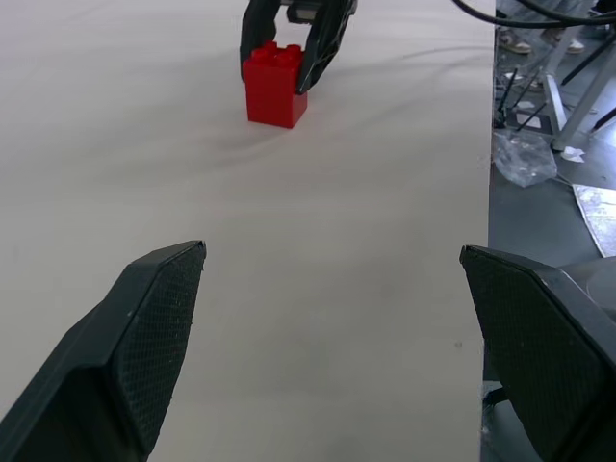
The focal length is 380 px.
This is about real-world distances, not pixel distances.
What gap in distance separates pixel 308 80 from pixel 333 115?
1.35 inches

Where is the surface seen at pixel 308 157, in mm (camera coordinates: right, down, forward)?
(0, -45, 229)

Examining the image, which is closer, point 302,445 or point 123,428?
point 123,428

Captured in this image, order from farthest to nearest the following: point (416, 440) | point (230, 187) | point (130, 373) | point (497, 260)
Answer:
1. point (230, 187)
2. point (416, 440)
3. point (497, 260)
4. point (130, 373)

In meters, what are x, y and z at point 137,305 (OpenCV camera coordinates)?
(-0.030, 0.013, 0.065)

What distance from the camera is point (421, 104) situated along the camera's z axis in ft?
0.91

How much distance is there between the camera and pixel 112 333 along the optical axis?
6.1cm

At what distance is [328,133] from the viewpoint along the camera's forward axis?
248 millimetres

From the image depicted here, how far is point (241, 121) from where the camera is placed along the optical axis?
256mm

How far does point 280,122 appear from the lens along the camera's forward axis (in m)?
0.25

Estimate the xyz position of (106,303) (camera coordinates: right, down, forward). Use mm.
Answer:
(-36, 13, 67)

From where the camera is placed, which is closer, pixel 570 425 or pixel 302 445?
pixel 570 425

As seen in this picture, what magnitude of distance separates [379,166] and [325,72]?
126 mm

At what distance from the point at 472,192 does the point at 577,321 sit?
159 millimetres

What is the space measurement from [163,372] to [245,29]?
0.786ft

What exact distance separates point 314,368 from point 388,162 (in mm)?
138

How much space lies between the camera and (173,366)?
77 mm

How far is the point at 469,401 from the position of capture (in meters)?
0.13

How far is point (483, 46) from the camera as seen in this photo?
0.36m

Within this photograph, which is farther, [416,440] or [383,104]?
[383,104]

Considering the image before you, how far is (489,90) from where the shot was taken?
0.30 m

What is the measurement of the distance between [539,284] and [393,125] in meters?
0.20

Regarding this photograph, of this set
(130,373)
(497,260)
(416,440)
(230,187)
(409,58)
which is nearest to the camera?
(130,373)
